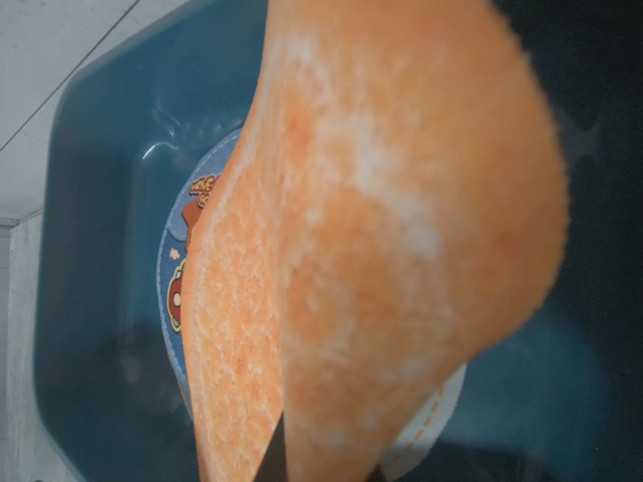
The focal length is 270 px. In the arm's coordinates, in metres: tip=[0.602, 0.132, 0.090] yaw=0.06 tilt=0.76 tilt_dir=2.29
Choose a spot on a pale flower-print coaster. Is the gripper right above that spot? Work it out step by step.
Pale flower-print coaster: pixel (418, 436)
Where the gripper would land: (374, 363)
Error right in the image ≈ 0.021 m
Error up in the image ≈ -0.027 m
Image right, in the arm's axes = (cos(yaw), sin(yaw)) = (cos(0.06), sin(0.06)) = (0.998, 0.060)
Image up, in the arm's axes = (-sin(yaw), cos(yaw)) = (-0.060, 0.998)
Move = error right × image right + error up × image up = 0.021 × (0.998, 0.060) + (-0.027) × (-0.060, 0.998) = (0.023, -0.026) m
Goal = tip + move = (0.602, 0.132) + (0.023, -0.026) = (0.625, 0.106) m
Distance to move = √(0.023² + (-0.026)²) = 0.035 m
Lined up (within 0.02 m)? 0.035 ≥ 0.02, so no
